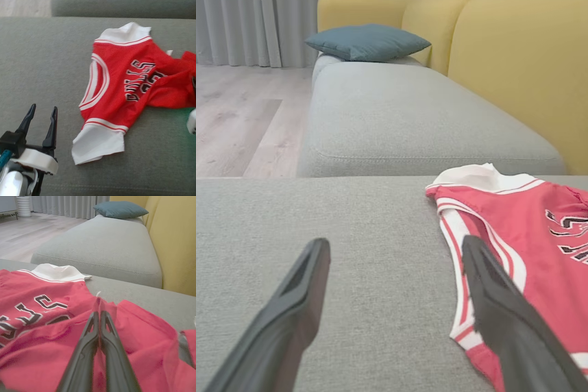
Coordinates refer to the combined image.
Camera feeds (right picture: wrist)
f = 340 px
The spot at column 448, row 209 and the blue cushion at pixel column 367, row 41: which is further from the camera?
A. the spot at column 448, row 209
B. the blue cushion at pixel column 367, row 41
B
am i right that the spot at column 274, row 139 is further from camera than the jersey at pixel column 573, row 244
A. No
B. Yes
B
How far off is the spot at column 376, row 56 from whoever took this picture?
A. 1.12 m
B. 1.61 m
B
Which of these is closer to the viewer: the spot at column 351, row 4 or the spot at column 435, row 36?
A. the spot at column 435, row 36
B. the spot at column 351, row 4
A
Please compute the straight-line distance between the blue cushion at pixel column 367, row 41 and the jersey at pixel column 573, row 244.
A. 1.57 m
B. 0.80 m
A
Distance of the spot at column 402, row 76 from the lens?
A. 1.99 m
B. 3.21 m
C. 0.76 m
D. 1.23 m
D
Tell me the distance from the viewpoint to the spot at column 500, row 198.
A. 0.37 m
B. 0.59 m
A
In three-dimensional space, how far apart are the spot at column 376, row 56 and the spot at column 402, row 76?
A. 0.21 m
B. 0.04 m
C. 0.45 m
D. 0.09 m
C
